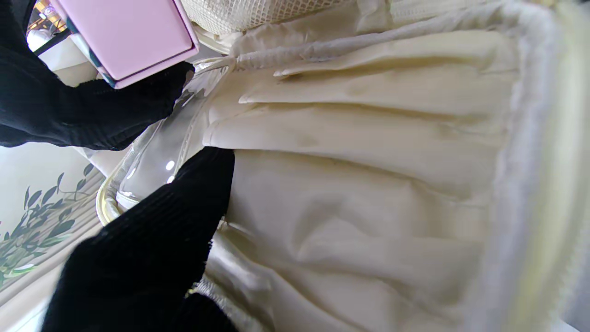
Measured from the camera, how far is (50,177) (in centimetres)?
62.3

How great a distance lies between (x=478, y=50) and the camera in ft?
0.226

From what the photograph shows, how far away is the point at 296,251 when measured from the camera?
3.04 inches

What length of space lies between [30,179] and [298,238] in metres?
0.855

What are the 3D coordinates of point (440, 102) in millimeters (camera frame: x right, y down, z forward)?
(43, -21, 71)

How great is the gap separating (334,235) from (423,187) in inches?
1.09

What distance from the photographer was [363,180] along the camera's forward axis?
0.075m

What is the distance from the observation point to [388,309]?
60mm

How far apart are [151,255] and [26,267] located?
0.607 metres

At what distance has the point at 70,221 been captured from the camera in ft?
1.733

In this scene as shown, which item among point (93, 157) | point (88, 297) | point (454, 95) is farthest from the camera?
point (93, 157)

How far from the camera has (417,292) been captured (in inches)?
2.37

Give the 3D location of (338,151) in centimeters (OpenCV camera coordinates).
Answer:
(1.6, -0.8, 8.1)

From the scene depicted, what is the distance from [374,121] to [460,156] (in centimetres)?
2.6

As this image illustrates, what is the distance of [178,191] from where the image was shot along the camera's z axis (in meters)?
0.072

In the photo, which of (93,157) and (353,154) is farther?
(93,157)

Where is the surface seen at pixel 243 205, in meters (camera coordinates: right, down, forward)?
(-0.016, 0.010, 0.088)

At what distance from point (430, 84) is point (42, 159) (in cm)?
91.8

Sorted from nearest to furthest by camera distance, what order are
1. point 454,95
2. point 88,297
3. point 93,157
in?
point 88,297
point 454,95
point 93,157

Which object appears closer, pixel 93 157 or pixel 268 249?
pixel 268 249

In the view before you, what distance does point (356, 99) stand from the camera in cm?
8.6

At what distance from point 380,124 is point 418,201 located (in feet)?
0.088

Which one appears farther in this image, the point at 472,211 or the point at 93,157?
the point at 93,157
